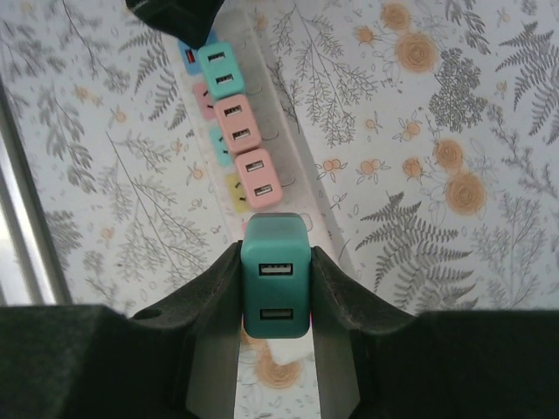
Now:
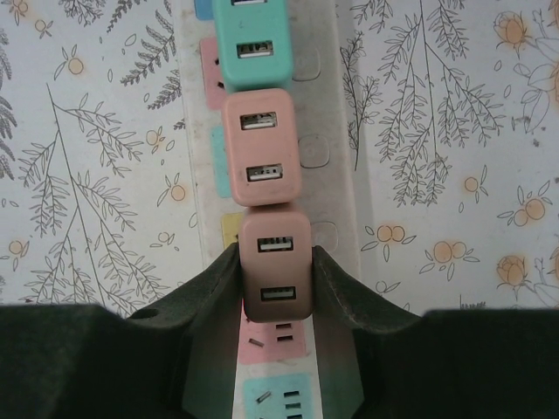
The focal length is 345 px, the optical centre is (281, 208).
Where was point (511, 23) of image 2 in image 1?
[362, 31]
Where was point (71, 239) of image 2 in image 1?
[138, 219]
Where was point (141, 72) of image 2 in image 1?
[159, 111]
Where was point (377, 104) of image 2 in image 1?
[301, 93]
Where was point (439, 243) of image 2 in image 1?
[363, 162]
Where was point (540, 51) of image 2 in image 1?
[384, 42]
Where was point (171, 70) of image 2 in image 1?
[177, 105]
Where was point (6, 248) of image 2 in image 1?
[100, 235]
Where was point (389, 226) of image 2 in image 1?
[330, 160]
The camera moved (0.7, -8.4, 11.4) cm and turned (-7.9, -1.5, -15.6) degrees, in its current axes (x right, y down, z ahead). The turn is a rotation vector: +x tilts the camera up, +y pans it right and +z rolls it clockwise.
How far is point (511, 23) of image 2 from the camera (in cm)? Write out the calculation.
Same point in image 1: (362, 31)
Lens distortion: small
With the camera's turn undone = (362, 31) rotated by (7.9, 1.5, 15.6) degrees = (434, -2)
Disparity in x = 434 − 511 = -77 px
Pixels from centre = 434 − 281 = 153 px
Depth = (focal length × move right − pixels from centre × move ahead) / disparity = (345 × 0.7 − 153 × 11.4) / (-77) = (241.5 − 1744.2) / (-77) = -1502.7 / (-77) = 19.5 cm
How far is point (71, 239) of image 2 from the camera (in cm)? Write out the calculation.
Same point in image 1: (138, 219)
Lens distortion: small
With the camera's turn undone = (138, 219) rotated by (7.9, 1.5, 15.6) degrees = (155, 134)
Disparity in y = 134 − 239 = -105 px
Pixels from centre = 134 − 208 = -74 px
Depth = (focal length × move down − pixels from centre × move ahead) / disparity = (345 × (-8.4) − (-74) × 11.4) / (-105) = (-2898 − (-843.6)) / (-105) = -2054.4 / (-105) = 19.6 cm
